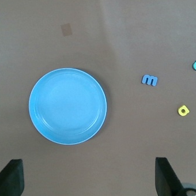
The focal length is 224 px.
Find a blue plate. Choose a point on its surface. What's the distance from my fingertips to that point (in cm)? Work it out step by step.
Where the fingertips would meet: at (90, 162), depth ≈ 16.4 cm
Blue plate: at (67, 106), depth ≈ 58.4 cm
Forward = object depth - fingertip depth = 58.4 - 16.4 = 42.0 cm
Right of the fingertips ≈ -8.6 cm
Down from the fingertips ≈ 1.2 cm
Total distance = √(forward² + right² + down²) = √(42.0² + (-8.6)² + 1.2²) = 42.9 cm
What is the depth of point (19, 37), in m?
0.575
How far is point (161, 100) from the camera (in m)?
0.586
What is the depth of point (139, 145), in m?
0.598
